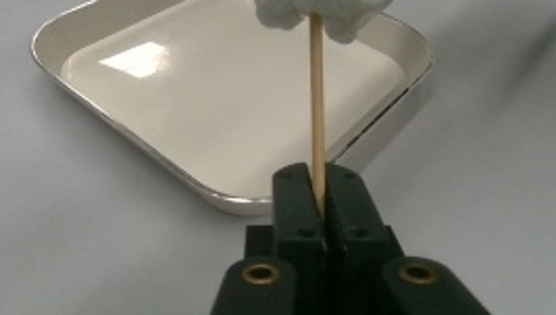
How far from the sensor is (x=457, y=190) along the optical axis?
0.627 ft

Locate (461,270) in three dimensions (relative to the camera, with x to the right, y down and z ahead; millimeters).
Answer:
(67, 41, 165)

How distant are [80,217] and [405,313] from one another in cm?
13.6

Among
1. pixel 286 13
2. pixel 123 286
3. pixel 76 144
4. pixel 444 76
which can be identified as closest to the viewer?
pixel 286 13

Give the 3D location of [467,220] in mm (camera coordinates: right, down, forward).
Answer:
(75, 25, 181)

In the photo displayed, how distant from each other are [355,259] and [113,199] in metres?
0.12

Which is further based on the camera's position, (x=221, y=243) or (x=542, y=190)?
(x=542, y=190)

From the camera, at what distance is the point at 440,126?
21.8 centimetres

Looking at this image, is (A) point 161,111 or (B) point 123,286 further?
(A) point 161,111

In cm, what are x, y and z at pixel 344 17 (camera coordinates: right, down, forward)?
(1.6, -3.3, 10.9)

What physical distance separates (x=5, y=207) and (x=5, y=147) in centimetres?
3.2

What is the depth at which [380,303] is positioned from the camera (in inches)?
2.68

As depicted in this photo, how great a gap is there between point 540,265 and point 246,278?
0.479 feet

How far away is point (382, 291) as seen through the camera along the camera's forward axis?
0.220 ft

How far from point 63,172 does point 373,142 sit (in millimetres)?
132

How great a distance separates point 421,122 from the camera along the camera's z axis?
219 mm

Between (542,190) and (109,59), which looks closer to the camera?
(542,190)

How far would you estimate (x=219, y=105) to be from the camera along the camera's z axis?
0.21m

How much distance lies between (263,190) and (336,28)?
0.08 metres

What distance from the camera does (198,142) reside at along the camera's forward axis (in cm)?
19.1

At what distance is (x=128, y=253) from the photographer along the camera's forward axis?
0.15 m

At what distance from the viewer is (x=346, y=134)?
204 millimetres

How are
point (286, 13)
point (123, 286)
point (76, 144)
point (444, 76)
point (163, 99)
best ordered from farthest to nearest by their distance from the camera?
point (444, 76), point (163, 99), point (76, 144), point (123, 286), point (286, 13)
